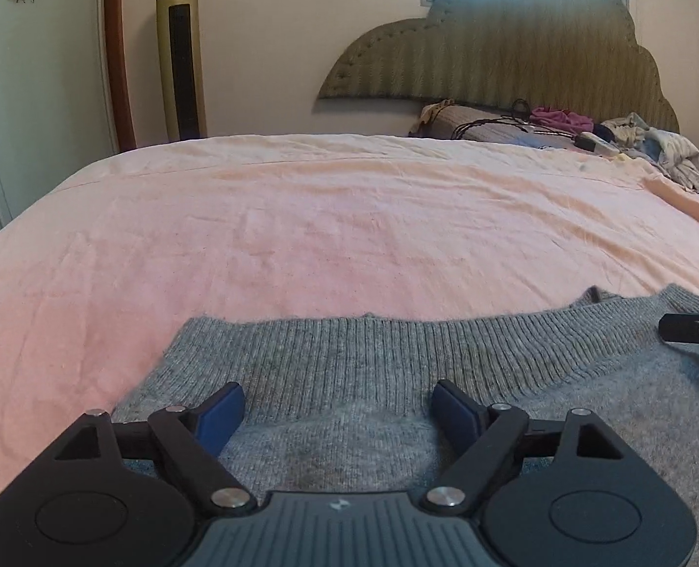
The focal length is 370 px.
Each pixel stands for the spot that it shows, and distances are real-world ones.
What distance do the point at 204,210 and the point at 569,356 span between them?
0.999 ft

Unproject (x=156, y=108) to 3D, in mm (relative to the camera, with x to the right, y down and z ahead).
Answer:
(-712, -668, 1123)

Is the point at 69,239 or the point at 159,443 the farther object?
the point at 69,239

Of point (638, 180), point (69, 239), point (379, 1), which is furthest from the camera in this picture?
point (379, 1)

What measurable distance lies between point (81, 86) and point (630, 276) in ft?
4.603

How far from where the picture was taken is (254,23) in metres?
1.005

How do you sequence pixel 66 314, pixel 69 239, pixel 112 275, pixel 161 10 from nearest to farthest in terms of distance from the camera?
pixel 66 314, pixel 112 275, pixel 69 239, pixel 161 10

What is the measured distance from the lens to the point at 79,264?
0.764 ft

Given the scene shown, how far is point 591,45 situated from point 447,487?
183.7 cm

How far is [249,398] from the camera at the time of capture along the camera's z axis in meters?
0.140

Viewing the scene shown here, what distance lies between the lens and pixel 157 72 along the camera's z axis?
104.6 centimetres

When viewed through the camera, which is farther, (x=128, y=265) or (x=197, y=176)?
(x=197, y=176)

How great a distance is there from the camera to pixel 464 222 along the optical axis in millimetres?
308

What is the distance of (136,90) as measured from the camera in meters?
1.063

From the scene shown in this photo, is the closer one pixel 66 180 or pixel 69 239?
pixel 69 239

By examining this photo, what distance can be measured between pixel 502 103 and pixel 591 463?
1522 millimetres

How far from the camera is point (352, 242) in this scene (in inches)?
10.61

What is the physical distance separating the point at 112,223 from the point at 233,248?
14.9 centimetres

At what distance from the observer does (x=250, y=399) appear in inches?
5.49

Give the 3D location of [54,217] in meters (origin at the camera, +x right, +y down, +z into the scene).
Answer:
(-0.334, -0.081, 0.312)

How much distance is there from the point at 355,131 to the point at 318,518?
4.546ft

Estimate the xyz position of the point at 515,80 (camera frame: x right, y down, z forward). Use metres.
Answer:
(0.665, -0.818, 1.195)

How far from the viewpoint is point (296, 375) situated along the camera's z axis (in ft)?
0.495
